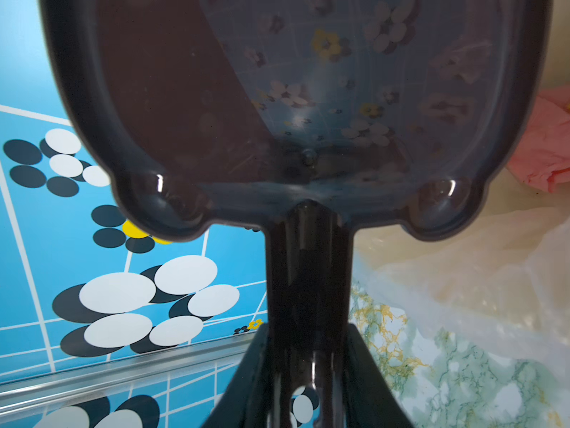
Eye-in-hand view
Distance of point (51, 417) from the lens (inches)? Tell me briefly.

Looks like 17.5 in.

how far away is point (332, 342) from the camera in this shot
Use inches. Tell me briefly.

Maybe 3.3 in.

In this picture, how far from the camera is point (182, 403) (inches)? Answer in a sentence.

It's about 19.6 in away.

What's the depth to point (300, 369) (inches)? Answer in a sentence.

It's about 2.8 in away.

is point (34, 104) closer than 20 in to the camera

Yes.

